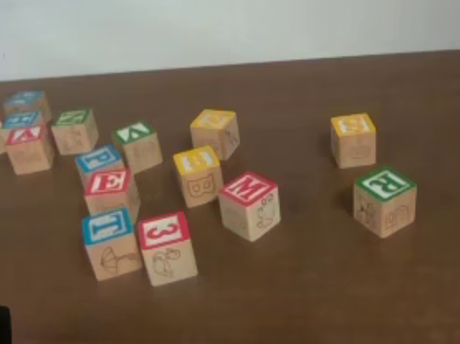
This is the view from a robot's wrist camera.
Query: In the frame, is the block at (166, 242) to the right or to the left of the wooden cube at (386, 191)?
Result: Left
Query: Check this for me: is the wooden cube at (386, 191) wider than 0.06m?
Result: No
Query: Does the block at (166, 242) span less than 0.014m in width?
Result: No
